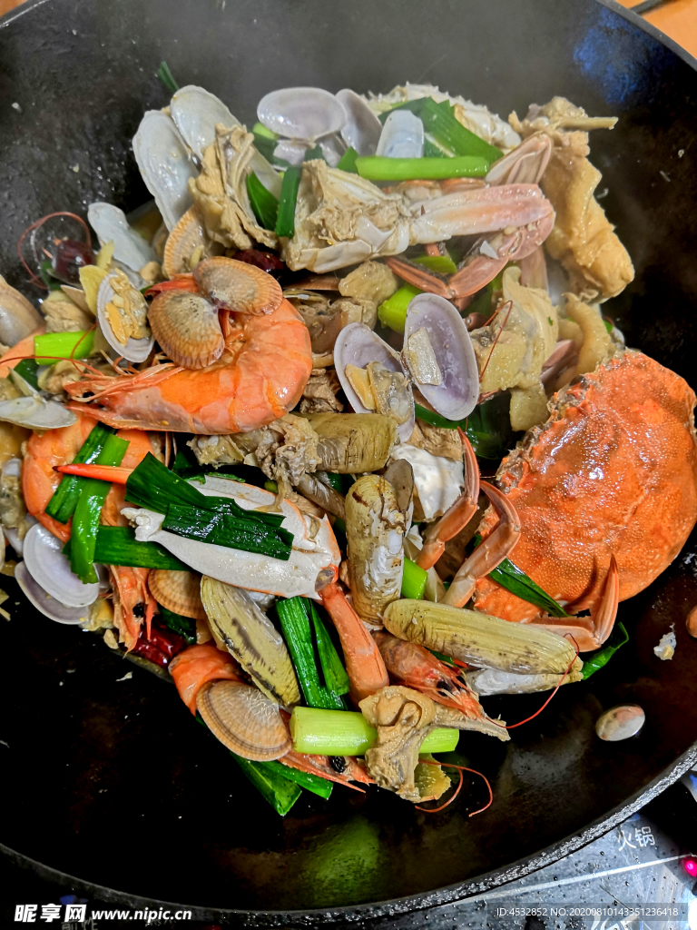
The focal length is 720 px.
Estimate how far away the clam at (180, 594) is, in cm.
25.9
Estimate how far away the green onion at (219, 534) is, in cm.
25.5
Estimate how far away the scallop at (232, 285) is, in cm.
28.6
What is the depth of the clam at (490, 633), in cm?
23.8
